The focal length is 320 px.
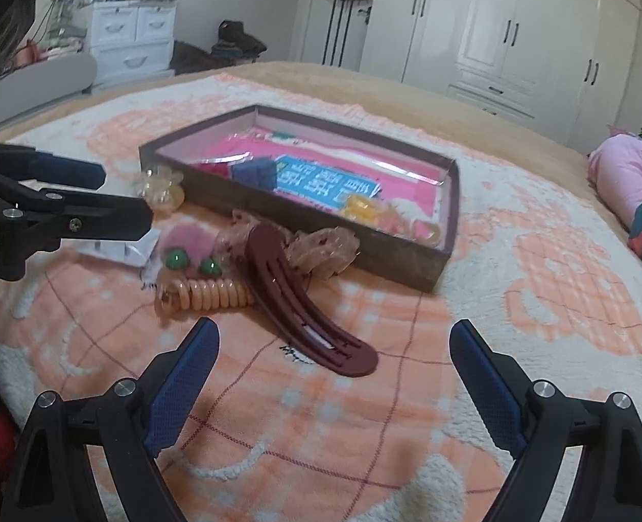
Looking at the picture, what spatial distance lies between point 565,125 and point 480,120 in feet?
5.86

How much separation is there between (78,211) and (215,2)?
2.64 meters

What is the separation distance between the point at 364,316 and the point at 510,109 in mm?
2742

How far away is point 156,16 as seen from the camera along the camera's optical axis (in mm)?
1093

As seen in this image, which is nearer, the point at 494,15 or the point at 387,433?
the point at 387,433

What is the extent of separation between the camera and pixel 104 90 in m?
1.07

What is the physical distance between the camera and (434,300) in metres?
0.21

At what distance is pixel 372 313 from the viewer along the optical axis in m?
0.20

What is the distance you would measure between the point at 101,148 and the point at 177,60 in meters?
1.54

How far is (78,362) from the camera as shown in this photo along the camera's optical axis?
0.12 meters

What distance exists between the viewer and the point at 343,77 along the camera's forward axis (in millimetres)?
1154

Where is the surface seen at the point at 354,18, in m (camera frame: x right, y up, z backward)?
(0.317, 2.442, -2.463)

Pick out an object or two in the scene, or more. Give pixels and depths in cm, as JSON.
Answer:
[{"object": "maroon hair clip", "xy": [307, 312], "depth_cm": 18.3}]

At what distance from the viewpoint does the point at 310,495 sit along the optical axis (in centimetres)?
10.5

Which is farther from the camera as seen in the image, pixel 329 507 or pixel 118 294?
pixel 118 294

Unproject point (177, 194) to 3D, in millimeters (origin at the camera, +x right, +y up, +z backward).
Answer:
(-124, 56, -247)

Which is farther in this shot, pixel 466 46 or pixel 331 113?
pixel 466 46

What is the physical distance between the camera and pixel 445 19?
72.64 inches
